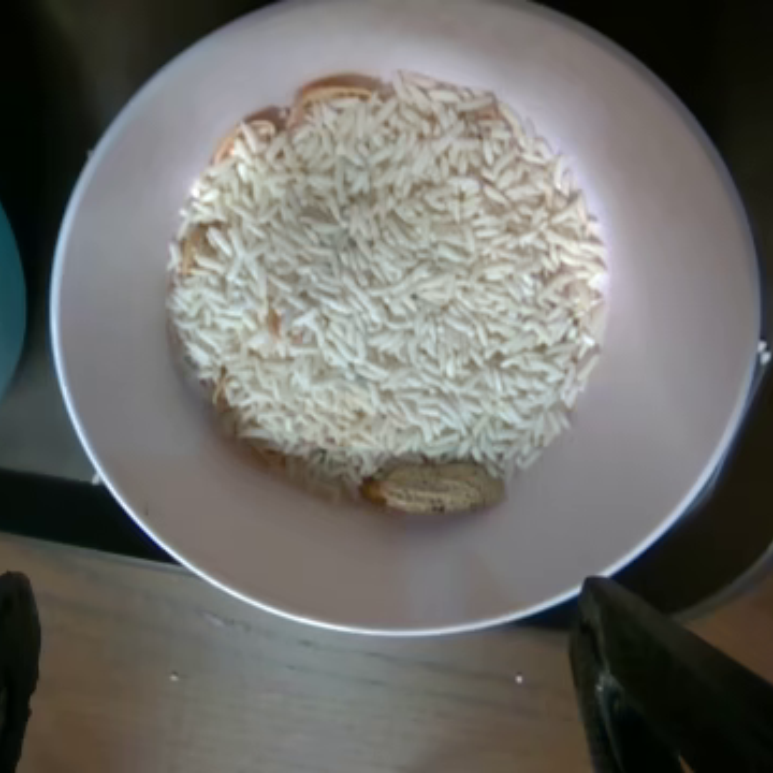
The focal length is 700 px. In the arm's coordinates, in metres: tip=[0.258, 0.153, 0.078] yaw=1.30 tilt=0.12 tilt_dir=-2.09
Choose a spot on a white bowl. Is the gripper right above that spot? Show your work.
White bowl: at (348, 567)
Where the gripper would land: (335, 413)
Error right in the image ≈ 0.006 m
Error up in the image ≈ -0.028 m
Image right, in the arm's axes = (cos(yaw), sin(yaw)) = (cos(1.30), sin(1.30)) = (0.267, 0.964)
Image up, in the arm's axes = (-sin(yaw), cos(yaw)) = (-0.964, 0.267)
Move = error right · image right + error up · image up = 0.006 · (0.267, 0.964) + (-0.028) · (-0.964, 0.267) = (0.029, -0.002) m
New position = tip + move = (0.258, 0.153) + (0.029, -0.002) = (0.287, 0.151) m
Distance to move = √(0.029² + (-0.002)²) = 0.029 m
Lined up (within 0.02 m)? 0.029 ≥ 0.02, so no
